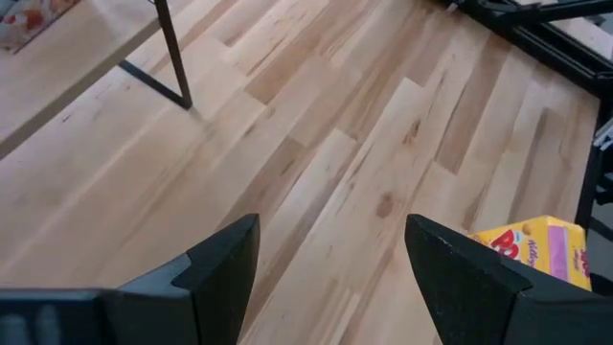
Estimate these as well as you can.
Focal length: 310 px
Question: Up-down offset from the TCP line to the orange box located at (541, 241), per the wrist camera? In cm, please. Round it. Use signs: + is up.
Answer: -10

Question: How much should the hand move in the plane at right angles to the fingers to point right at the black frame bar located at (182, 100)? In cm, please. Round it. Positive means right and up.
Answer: -17, 1

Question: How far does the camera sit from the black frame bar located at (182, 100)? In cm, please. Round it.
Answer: 38

